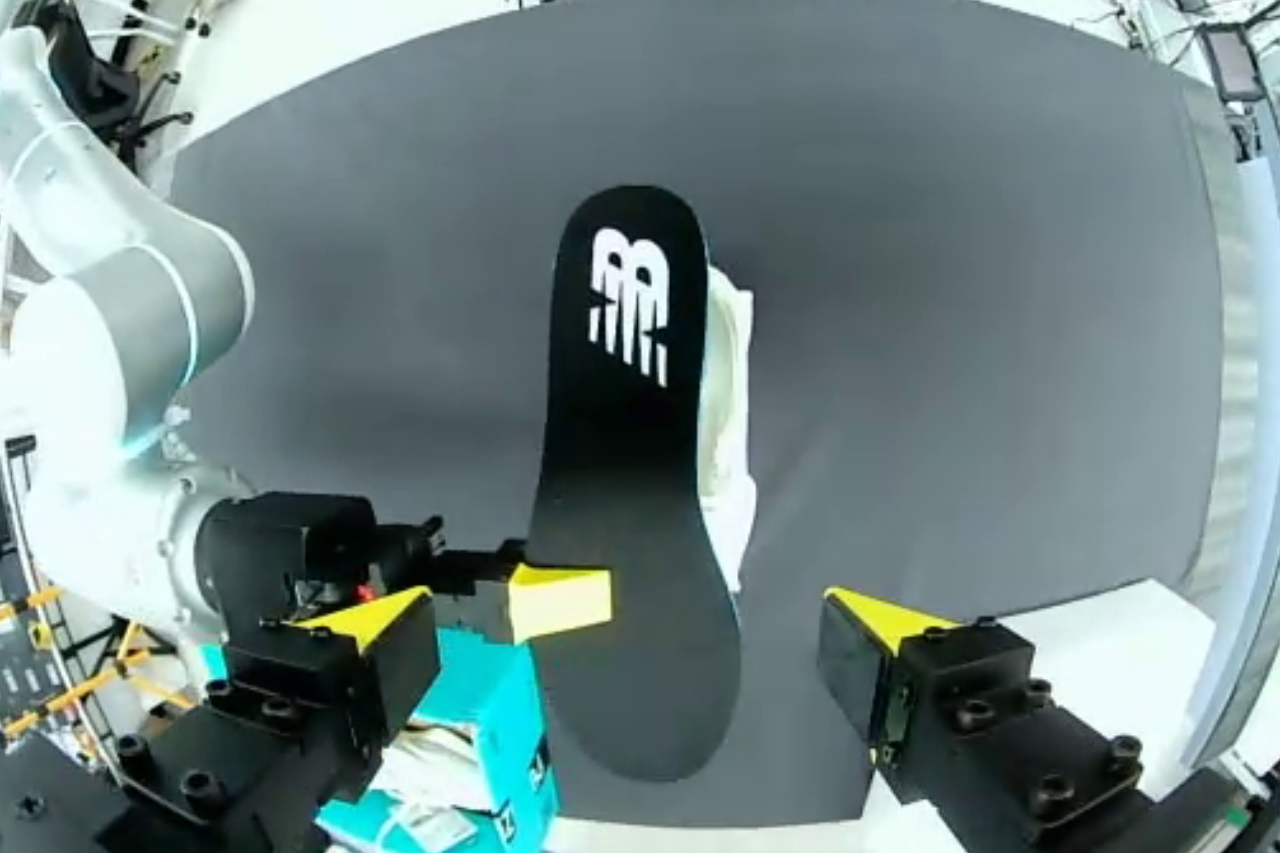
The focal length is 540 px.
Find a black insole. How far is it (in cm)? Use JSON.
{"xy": [645, 686], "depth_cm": 20.2}
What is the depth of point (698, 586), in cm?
19.7
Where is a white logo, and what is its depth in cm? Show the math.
Position in the image: (627, 268)
Endpoints: (595, 306), (669, 309)
Span in pixels = √((669 − 595)² + (309 − 306)²) = 74 px
Real span ≈ 2.7 cm
Distance from the camera = focal length × real span ÷ span in pixels = 540 × 2.7 ÷ 74 = 19.7 cm
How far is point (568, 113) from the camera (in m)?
0.47
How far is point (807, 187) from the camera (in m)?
0.44
